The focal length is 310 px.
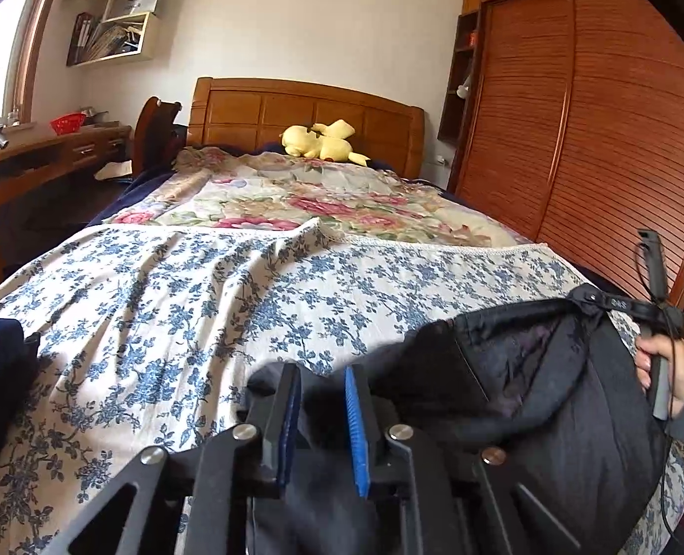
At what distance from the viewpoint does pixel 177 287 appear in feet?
1.319

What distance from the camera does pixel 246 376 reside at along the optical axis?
290mm

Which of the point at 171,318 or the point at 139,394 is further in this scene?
the point at 171,318

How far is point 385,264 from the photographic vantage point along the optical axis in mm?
624

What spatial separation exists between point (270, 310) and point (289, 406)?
13.05 inches

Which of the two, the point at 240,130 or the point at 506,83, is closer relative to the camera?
the point at 506,83

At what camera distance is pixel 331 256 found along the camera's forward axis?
602 mm

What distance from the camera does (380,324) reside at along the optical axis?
1.403 feet

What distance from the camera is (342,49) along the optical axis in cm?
153.4

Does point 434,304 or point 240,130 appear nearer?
point 434,304

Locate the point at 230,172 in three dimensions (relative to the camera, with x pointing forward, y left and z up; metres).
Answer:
(1.177, 0.463, 0.452)

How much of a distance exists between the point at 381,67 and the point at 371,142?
562mm

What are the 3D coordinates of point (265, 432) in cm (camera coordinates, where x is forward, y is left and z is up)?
(7.3, 2.0, -4.2)

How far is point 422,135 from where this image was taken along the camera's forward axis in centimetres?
184.7

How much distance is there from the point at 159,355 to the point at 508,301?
626 millimetres

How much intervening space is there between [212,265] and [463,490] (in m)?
0.472

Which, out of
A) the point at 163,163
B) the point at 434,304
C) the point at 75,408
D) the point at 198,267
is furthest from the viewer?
the point at 163,163

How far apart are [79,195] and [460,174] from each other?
1969 mm

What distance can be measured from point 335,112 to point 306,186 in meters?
0.745

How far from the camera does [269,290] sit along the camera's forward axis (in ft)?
1.495

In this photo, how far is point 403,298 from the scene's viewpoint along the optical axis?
20.17 inches

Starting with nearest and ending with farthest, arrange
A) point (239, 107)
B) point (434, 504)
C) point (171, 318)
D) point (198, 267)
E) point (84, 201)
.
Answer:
point (434, 504)
point (171, 318)
point (198, 267)
point (84, 201)
point (239, 107)

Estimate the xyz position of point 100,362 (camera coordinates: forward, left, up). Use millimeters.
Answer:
(244, 261, -89)
